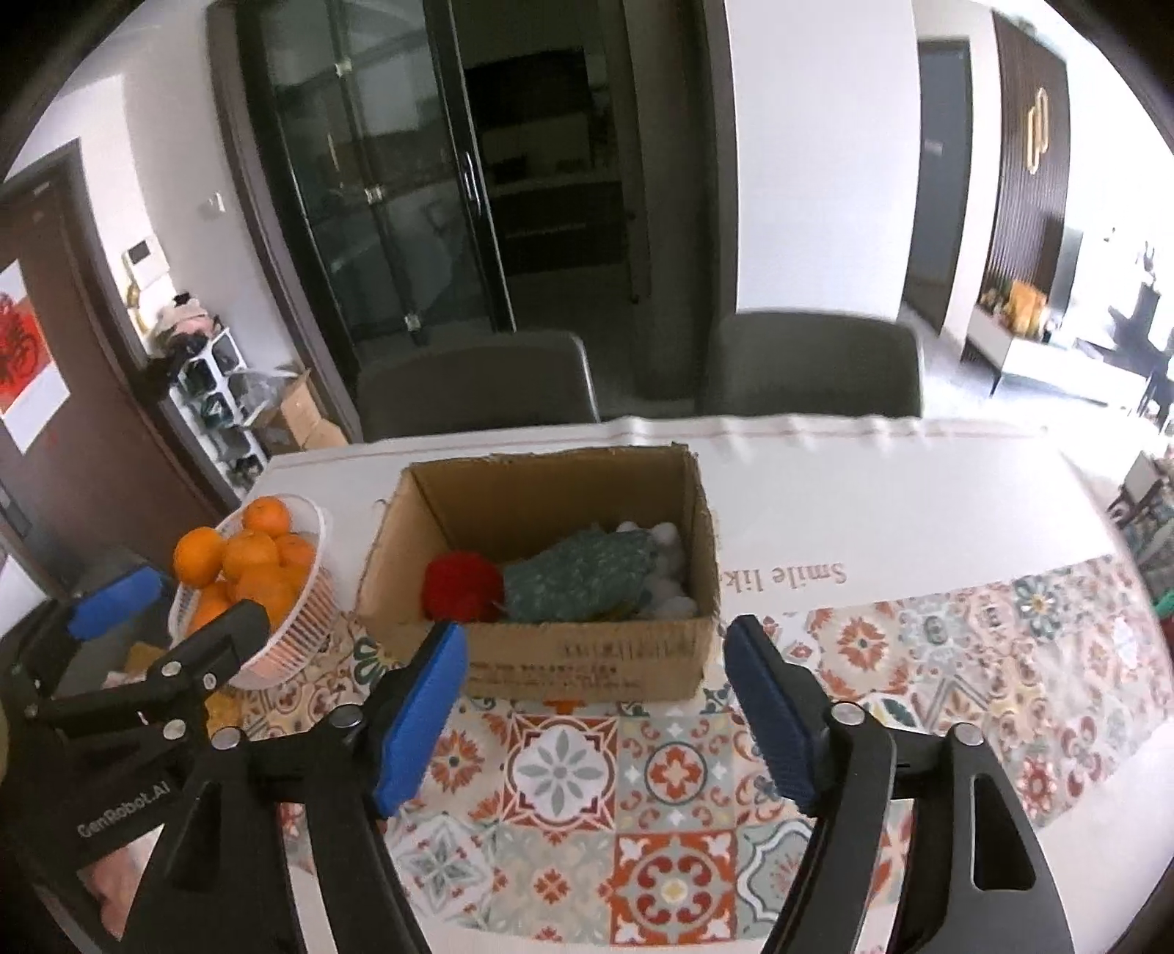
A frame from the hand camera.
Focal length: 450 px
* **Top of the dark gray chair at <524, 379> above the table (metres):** 0.110
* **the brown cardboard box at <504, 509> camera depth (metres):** 0.391
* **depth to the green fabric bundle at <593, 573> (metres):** 0.333
